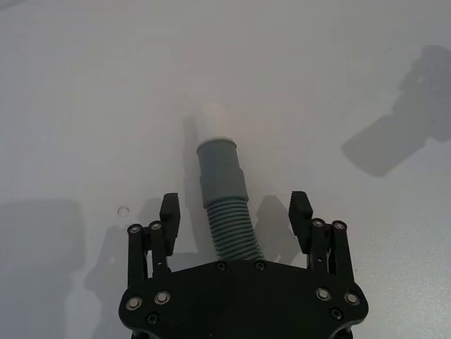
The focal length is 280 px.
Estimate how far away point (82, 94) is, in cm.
22.5
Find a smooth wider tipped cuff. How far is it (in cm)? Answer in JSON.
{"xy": [220, 166], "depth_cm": 16.1}
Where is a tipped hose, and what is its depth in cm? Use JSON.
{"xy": [229, 227], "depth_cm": 15.5}
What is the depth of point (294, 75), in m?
0.21
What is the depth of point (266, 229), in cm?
17.2
